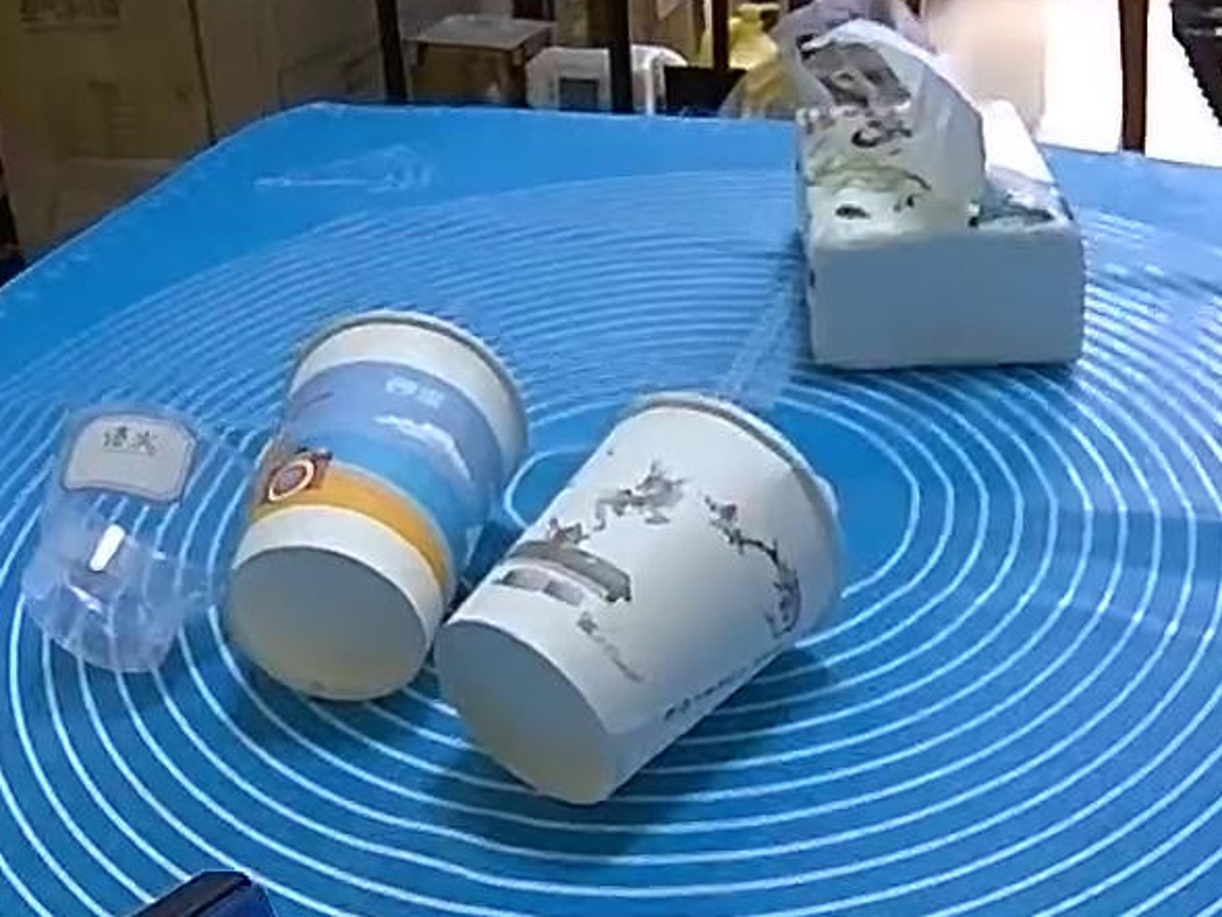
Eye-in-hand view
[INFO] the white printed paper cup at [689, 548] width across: 5.7 cm.
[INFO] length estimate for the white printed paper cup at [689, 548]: 9.6 cm.
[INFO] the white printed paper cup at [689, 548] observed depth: 33.3 cm.
